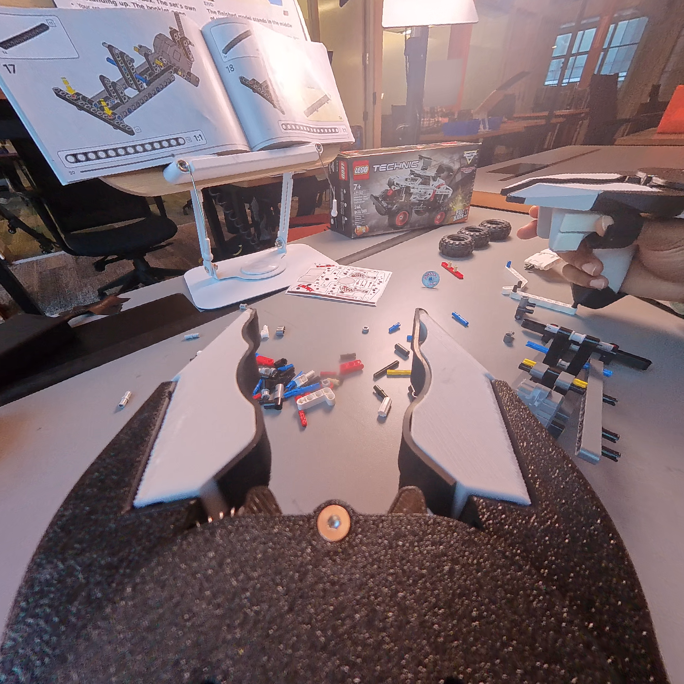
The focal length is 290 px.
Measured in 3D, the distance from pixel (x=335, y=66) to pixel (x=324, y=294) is 502.5 cm.
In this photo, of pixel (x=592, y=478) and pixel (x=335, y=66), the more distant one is pixel (x=335, y=66).
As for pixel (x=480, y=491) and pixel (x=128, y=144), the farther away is pixel (x=128, y=144).
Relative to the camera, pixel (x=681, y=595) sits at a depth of 14.0 cm.
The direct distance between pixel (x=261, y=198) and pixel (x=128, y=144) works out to 215.4 cm.
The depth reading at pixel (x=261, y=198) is 218.4 cm.
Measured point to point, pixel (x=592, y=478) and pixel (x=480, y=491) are 19.1 cm apart.
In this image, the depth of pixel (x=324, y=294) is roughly 39.7 cm.
